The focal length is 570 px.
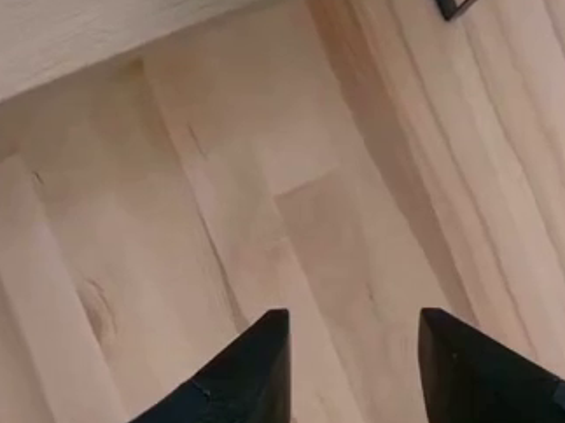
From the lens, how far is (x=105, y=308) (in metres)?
0.360

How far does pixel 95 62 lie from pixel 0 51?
0.036 metres

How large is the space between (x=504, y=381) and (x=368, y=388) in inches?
11.88

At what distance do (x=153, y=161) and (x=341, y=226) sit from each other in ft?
0.415

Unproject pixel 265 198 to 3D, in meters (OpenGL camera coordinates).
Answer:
(-0.011, 0.008, -0.362)

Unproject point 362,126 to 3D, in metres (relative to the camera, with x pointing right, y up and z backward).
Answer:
(0.052, 0.054, -0.362)

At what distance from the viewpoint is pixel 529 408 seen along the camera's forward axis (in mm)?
64

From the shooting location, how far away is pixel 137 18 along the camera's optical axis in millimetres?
222

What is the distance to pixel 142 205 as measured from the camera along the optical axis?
1.188 feet

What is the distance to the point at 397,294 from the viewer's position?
1.179 feet

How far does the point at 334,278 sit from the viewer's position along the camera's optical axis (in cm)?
36.0

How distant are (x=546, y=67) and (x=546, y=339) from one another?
177 millimetres

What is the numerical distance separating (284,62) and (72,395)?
0.251 metres

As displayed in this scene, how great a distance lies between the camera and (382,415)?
35.7cm

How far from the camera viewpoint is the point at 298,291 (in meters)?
0.360

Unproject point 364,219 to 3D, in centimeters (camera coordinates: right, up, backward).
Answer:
(5.3, -0.5, -36.1)

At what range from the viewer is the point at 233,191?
0.362 meters

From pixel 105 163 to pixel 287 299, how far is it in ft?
0.471
